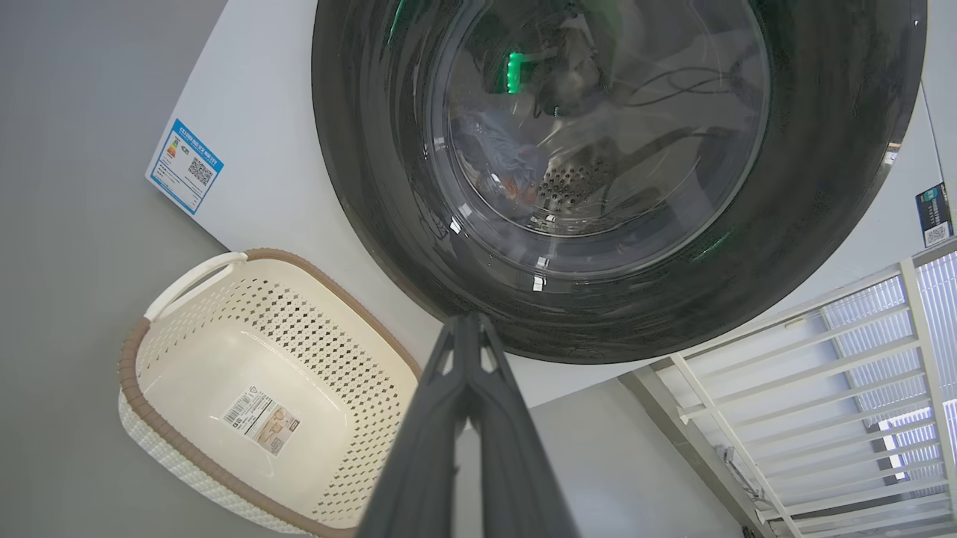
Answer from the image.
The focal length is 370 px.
Question: With the paper label as the fixed target, is the blue sticker moved down or up in the image?
a: down
b: up
Answer: a

Question: Camera stays still; the blue sticker moves. Right or left to be horizontally centred?
a: right
b: left
Answer: a

